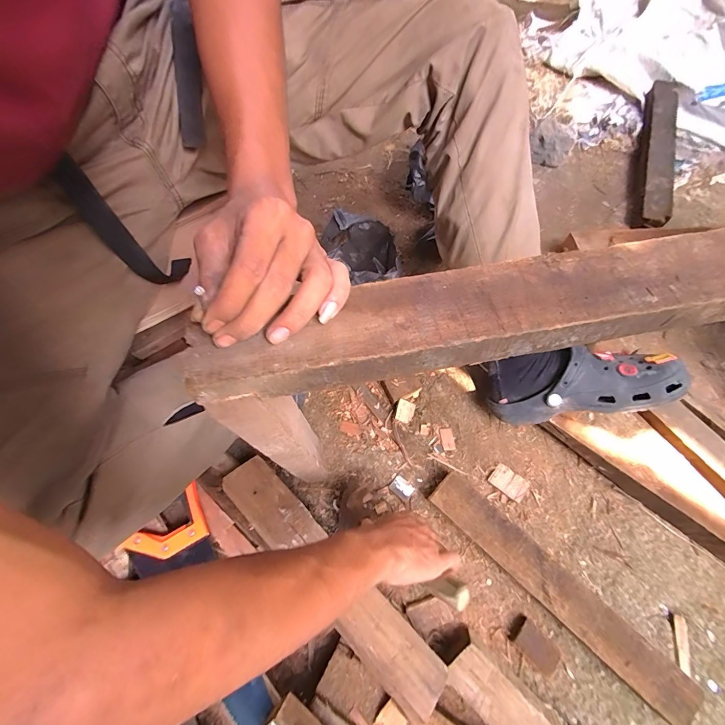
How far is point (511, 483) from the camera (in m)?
0.565
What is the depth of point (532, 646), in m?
0.467
